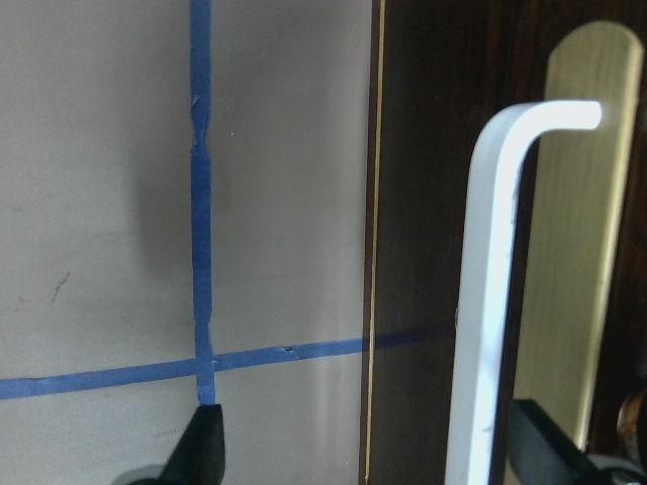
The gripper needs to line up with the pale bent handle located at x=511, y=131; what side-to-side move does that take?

Right: 1.4in

